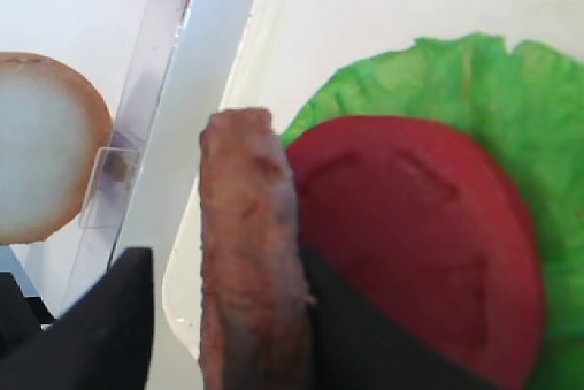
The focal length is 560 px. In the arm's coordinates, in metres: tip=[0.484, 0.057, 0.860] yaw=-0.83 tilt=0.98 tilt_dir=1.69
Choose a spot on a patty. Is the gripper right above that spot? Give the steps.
Patty: at (251, 291)
Where the gripper would land: (397, 274)
Error right in the image ≈ 0.027 m, ignoring height (the point only appears left of the landing spot because of the viewpoint)
Error up in the image ≈ 0.001 m
Image right, in the arm's axes = (cos(yaw), sin(yaw)) = (cos(-0.83), sin(-0.83)) = (0.675, -0.738)
Image up, in the arm's axes = (-sin(yaw), cos(yaw)) = (0.738, 0.675)
Move = error right * image right + error up * image up = 0.027 * (0.675, -0.738) + 0.001 * (0.738, 0.675) = (0.019, -0.019) m
New position = tip + move = (0.484, 0.057) + (0.019, -0.019) = (0.503, 0.038) m
Distance to move = sqrt(0.019^2 + (-0.019)^2) = 0.027 m
Lined up (within 0.02 m)? 0.027 >= 0.02, so no
